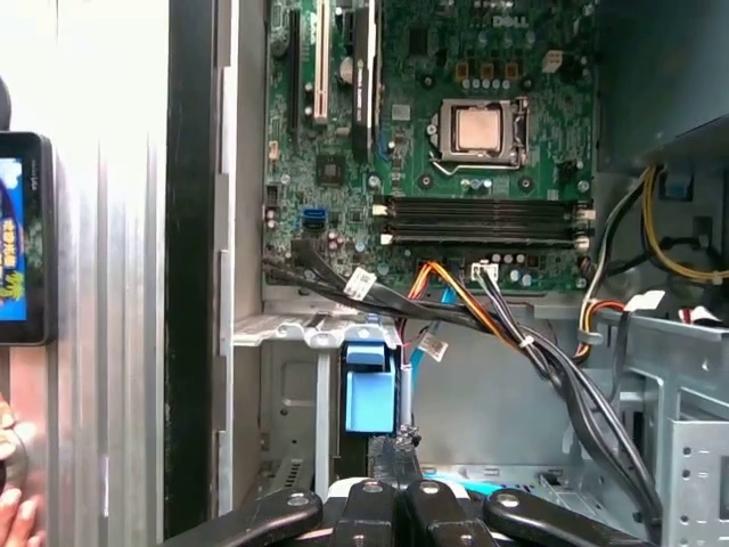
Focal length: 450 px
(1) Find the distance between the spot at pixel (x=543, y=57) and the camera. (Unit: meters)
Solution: 0.331 m
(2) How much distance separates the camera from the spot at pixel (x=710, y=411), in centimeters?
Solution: 21.6 cm
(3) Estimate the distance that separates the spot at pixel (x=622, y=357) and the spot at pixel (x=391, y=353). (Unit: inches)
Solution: 6.2 in
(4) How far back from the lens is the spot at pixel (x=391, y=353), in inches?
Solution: 8.2 in
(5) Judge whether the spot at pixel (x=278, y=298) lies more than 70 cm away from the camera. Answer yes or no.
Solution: no
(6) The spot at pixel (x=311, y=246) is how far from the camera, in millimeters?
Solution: 288 mm
